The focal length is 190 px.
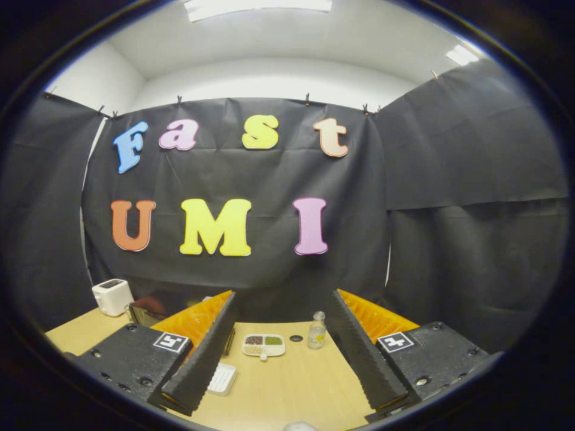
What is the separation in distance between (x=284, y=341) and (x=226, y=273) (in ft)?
1.468

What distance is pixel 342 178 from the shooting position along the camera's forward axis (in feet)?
3.127

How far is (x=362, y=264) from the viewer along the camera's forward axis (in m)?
0.913

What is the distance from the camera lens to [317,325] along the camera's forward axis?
0.547 meters

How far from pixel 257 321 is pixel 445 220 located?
1.023 m

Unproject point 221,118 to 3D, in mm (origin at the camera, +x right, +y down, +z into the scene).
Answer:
(-367, -626, 910)

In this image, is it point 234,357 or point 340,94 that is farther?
point 340,94

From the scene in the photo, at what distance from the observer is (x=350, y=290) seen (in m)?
0.895

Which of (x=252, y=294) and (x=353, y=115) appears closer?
(x=252, y=294)

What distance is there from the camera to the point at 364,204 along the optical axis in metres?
0.961

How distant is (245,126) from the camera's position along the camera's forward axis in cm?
93.4

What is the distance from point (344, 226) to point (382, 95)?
3.884 feet

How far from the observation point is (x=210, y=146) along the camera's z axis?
0.903m

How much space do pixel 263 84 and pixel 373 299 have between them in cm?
164.7

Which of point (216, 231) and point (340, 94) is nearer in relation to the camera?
point (216, 231)

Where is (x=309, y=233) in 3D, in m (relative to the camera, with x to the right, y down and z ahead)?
(0.104, 0.099, 0.908)

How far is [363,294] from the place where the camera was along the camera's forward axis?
35.40 inches

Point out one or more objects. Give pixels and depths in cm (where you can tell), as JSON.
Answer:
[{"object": "table", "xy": [287, 388]}, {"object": "clear bottle", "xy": [317, 331]}, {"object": "white tray", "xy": [263, 345], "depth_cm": 57.2}, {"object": "dark glass-fronted box", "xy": [145, 312]}, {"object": "white toaster", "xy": [111, 296]}]
